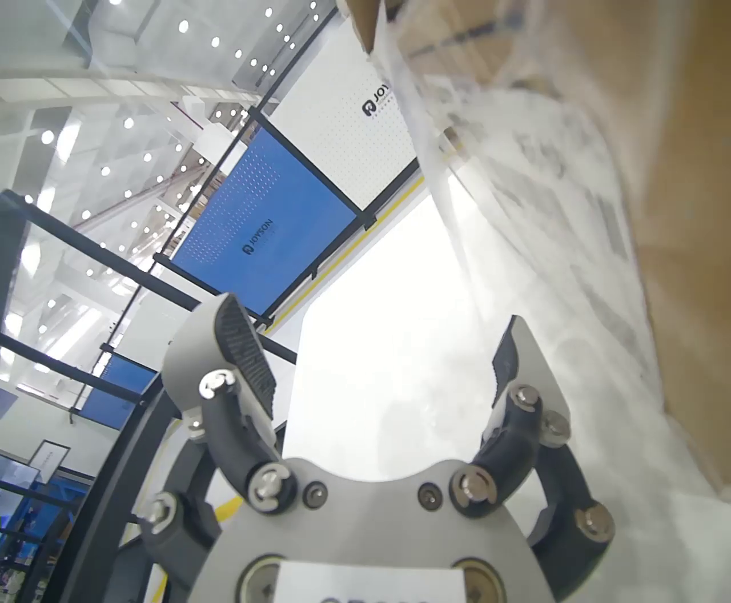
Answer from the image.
Checking the spot at pixel (637,515) against the spot at pixel (340,164), the one with less depth is the spot at pixel (637,515).
Of the spot at pixel (341,264) and the spot at pixel (533,505), the shallower in depth is the spot at pixel (533,505).
The distance separating the spot at pixel (533,505) and the spot at pixel (555,498) is roughly 2.7 in.
The spot at pixel (364,75) is at a depth of 75.2 in.
